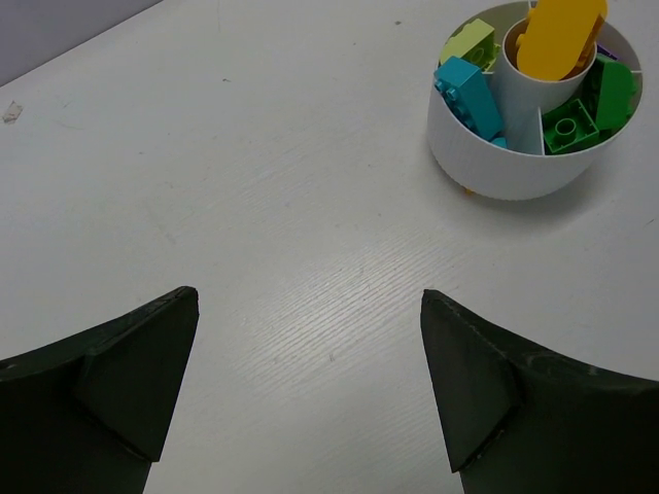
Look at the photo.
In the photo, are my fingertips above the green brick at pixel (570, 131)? No
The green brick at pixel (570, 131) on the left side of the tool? No
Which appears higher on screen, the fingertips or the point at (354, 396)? The fingertips
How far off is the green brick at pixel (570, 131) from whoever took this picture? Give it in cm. 28.7
